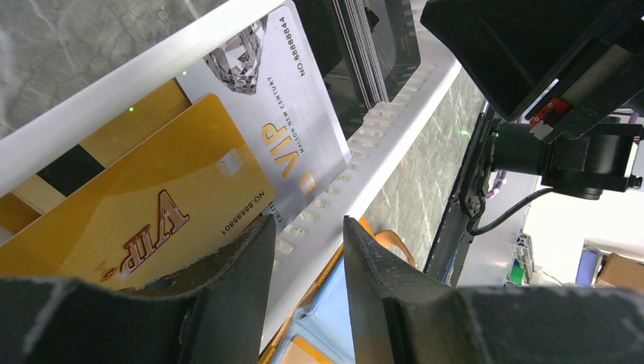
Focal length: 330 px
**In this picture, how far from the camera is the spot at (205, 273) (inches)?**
3.2 in

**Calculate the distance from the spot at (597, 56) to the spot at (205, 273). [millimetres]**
158 mm

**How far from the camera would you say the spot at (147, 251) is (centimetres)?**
10.7 cm

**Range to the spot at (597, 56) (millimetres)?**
124 mm

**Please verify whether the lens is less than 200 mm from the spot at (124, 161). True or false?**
True

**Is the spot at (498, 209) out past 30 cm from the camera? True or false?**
True

